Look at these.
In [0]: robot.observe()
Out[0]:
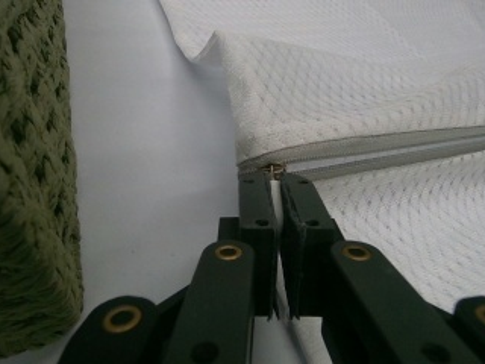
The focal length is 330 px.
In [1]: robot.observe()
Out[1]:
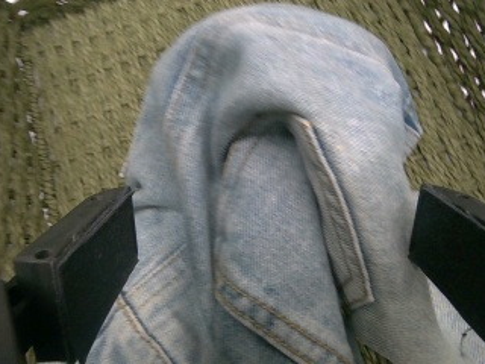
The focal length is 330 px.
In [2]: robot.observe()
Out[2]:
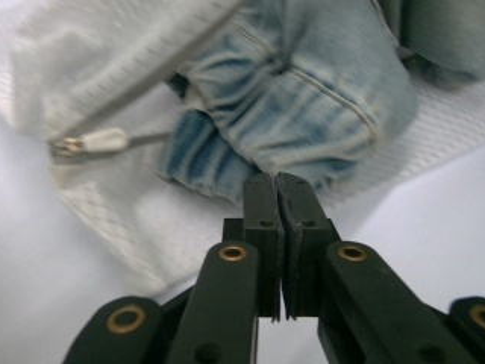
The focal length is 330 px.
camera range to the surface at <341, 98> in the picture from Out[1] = 10.3 centimeters
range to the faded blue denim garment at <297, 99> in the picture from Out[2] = 13.8 centimeters
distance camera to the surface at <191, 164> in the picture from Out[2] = 15.8 centimeters
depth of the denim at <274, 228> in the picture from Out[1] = 10.6 centimeters
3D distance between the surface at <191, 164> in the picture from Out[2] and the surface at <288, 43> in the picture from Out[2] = 7.4 centimeters
